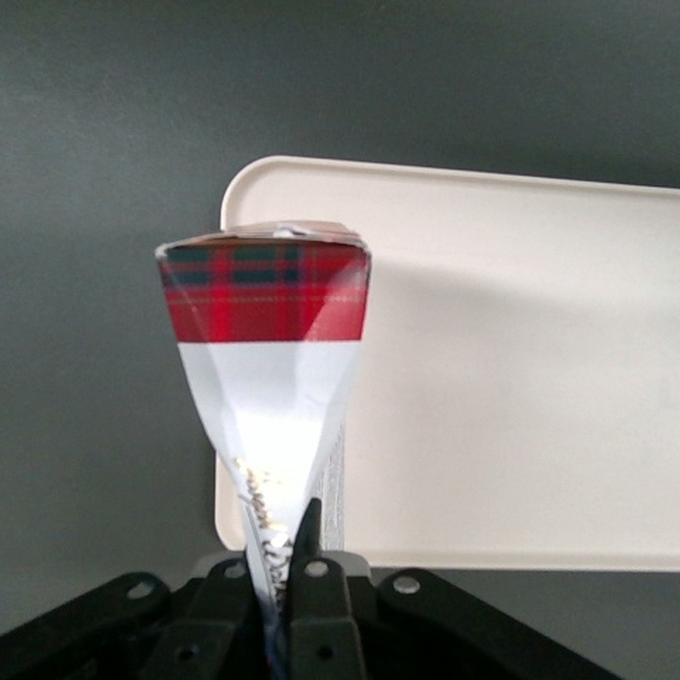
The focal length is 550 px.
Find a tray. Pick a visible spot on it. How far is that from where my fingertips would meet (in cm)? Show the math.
Where the fingertips would meet: at (284, 523), depth: about 16.3 cm
Tray: at (563, 410), depth: about 36.6 cm
Forward = object depth - fingertip depth = 36.6 - 16.3 = 20.3 cm
Right of the fingertips: about 17.1 cm
Down from the fingertips: about -1.0 cm
Total distance = sqrt(forward^2 + right^2 + down^2) = sqrt(20.3^2 + 17.1^2 + (-1.0)^2) = 26.6 cm
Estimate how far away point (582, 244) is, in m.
0.338
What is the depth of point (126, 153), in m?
0.311
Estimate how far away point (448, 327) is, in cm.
34.7
